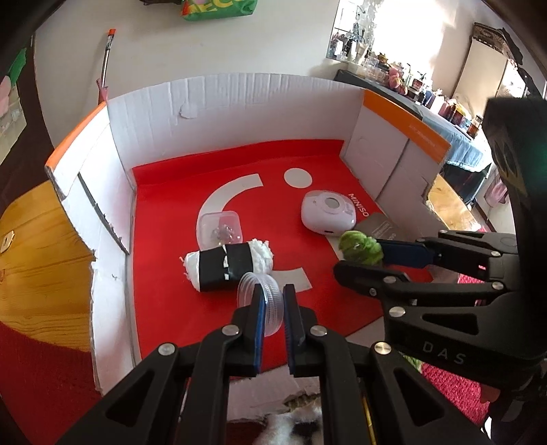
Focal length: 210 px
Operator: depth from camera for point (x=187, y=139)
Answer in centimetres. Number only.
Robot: 18.0
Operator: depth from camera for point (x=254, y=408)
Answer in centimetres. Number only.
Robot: 7.6
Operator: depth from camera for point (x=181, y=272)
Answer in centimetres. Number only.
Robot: 14.7
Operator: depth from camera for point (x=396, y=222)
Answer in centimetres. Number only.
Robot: 20.6
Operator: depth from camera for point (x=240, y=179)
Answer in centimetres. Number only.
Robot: 21.6
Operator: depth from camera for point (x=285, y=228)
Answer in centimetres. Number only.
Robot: 18.6
